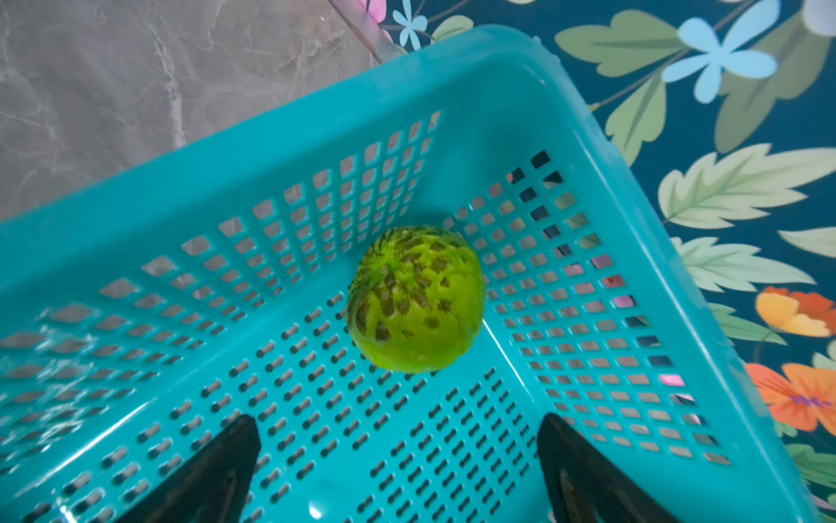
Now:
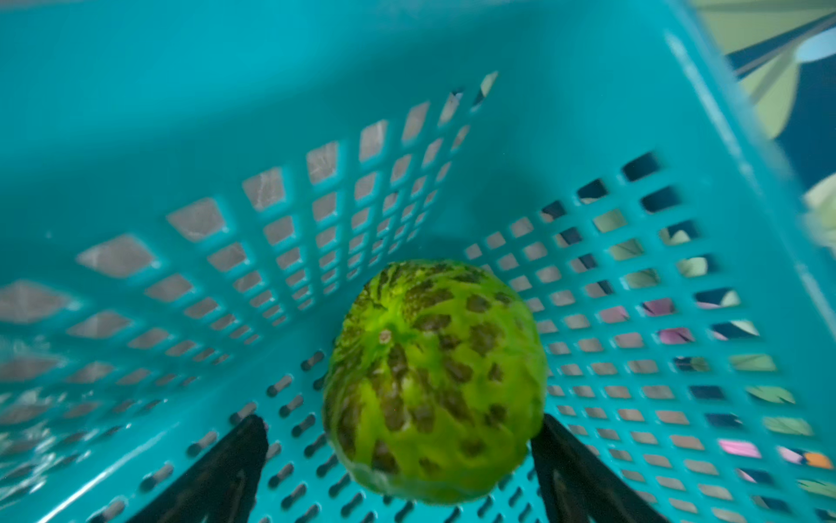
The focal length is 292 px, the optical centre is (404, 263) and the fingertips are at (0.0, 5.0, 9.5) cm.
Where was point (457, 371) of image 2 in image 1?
[422, 282]
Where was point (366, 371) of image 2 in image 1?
[372, 287]
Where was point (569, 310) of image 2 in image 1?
[513, 260]
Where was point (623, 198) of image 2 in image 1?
[533, 180]
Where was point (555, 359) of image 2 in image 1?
[508, 298]
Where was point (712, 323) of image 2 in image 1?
[589, 258]
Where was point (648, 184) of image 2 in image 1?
[545, 170]
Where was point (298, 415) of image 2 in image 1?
[326, 335]
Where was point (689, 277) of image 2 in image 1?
[574, 229]
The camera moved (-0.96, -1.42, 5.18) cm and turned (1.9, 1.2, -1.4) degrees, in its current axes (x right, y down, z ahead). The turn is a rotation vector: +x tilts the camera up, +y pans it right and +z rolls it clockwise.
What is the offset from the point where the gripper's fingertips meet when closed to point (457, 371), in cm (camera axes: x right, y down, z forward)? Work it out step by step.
Match in image 1: (422, 282)
Lens distortion: small
With the camera's turn undone = (422, 282) rotated by (-1.9, -1.2, 1.4) degrees = (415, 292)
Shift in y = 292 − 371 = -79 px
Pixels from centre = 292 − 263 = 29 px
Depth = (focal length × move down − pixels from centre × move ahead) / shift = (292 × (-1.42) − 29 × 5.18) / (-79) = (-414.64 − 150.22) / (-79) = -564.86 / (-79) = 7.2 cm
Right of the camera = (x − centre x) × depth / focal length = (457 − 404) × 7.2 / 292 = 1.3 cm
Down from the camera = (y − centre y) × depth / focal length = (371 − 263) × 7.2 / 292 = 2.7 cm
From the fingertips = (right, down, depth) − fingertips = (1.3, 2.7, 7.2) − (0.0, 5.0, 9.5) = (1.3, -2.3, -2.3) cm
Would closing now pinch that exact spot? no
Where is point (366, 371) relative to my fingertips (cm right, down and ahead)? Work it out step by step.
Match in image 1: (372, 287)
Lens distortion: small
With the camera's turn undone = (372, 287) rotated by (-1.9, -1.2, 1.4) degrees = (365, 296)
Shift in y = 296 − 371 = -75 px
Pixels from centre = 296 − 263 = 33 px
Depth = (focal length × move down − pixels from centre × move ahead) / shift = (292 × (-1.42) − 33 × 5.18) / (-75) = (-414.64 − 170.94) / (-75) = -585.58 / (-75) = 7.8 cm
Right of the camera ≈ -1.0 cm
Down from the camera ≈ 2.7 cm
From the fingertips = (right, down, depth) − fingertips = (-1.0, 2.7, 7.8) − (0.0, 5.0, 9.5) = (-1.0, -2.3, -1.7) cm
Would closing now pinch that exact spot? no
